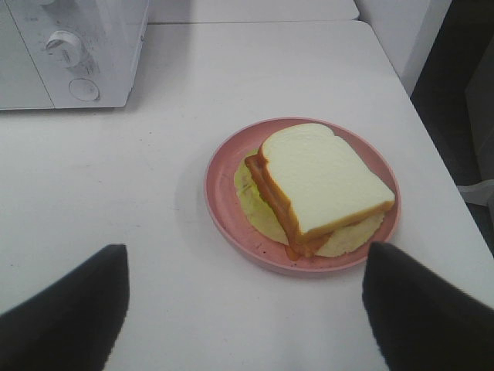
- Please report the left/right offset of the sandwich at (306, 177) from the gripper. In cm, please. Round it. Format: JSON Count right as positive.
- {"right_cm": 7}
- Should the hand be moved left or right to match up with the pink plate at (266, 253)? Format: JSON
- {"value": "right"}
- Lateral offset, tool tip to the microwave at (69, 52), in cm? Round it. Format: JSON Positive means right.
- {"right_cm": -19}
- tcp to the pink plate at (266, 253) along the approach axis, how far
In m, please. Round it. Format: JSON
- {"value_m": 0.23}
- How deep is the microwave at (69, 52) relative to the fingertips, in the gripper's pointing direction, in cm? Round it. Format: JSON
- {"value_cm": 35}
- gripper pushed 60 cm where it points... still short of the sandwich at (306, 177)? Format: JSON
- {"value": false}
